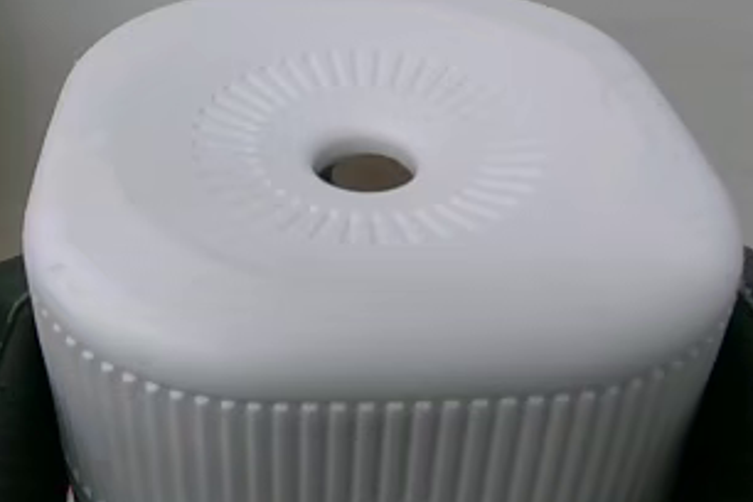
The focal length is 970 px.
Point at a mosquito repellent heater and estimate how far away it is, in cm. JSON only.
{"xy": [375, 316], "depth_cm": 6.4}
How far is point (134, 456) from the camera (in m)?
0.07
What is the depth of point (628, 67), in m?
0.09
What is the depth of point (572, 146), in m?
0.08
